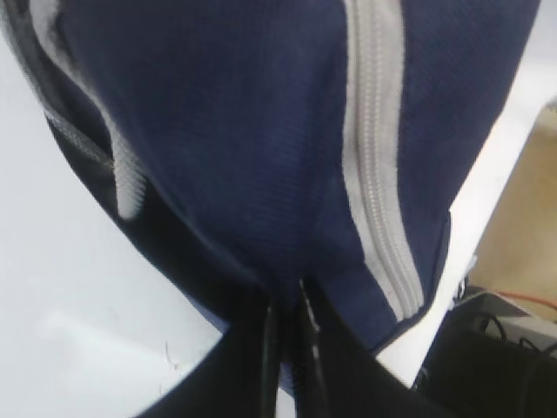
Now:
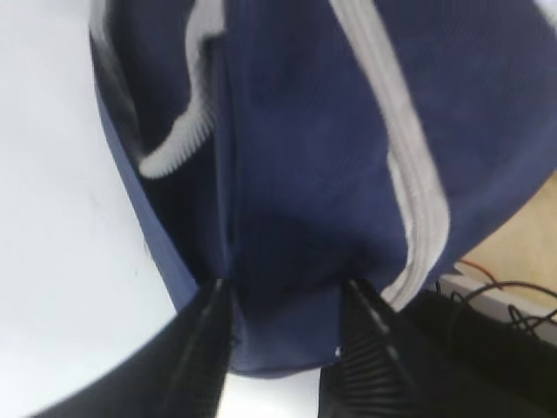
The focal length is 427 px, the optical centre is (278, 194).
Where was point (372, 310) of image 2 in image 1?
on the gripper
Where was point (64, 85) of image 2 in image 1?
[77, 192]
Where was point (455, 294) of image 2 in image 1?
[524, 341]
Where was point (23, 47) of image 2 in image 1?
[35, 159]
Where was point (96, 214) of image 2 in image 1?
[114, 323]
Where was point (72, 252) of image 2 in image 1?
[93, 368]
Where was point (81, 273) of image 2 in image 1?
[103, 390]
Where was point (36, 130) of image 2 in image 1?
[51, 241]
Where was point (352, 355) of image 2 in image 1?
on the gripper
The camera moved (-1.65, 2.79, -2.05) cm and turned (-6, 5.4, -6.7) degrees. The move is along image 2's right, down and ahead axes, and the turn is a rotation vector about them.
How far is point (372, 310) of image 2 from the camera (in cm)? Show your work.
Match in image 1: it moves with the camera, so can't triangulate
Estimated depth ≈ 9.5 cm
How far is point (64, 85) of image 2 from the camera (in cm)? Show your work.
Match in image 1: (77, 192)
Lens distortion: small
Corrected for the turn = (77, 192) rotated by (6, -5.4, 6.7) degrees = (28, 118)
Disparity in x = 28 − 64 = -36 px
Pixels from centre = 28 − 278 = -250 px
Depth = (focal length × move right − pixels from centre × move ahead) ÷ disparity = (427 × (-1.65) − (-250) × (-2.05)) ÷ (-36) = (-704.55 − 512.5) ÷ (-36) = -1217.05 ÷ (-36) = 33.8 cm
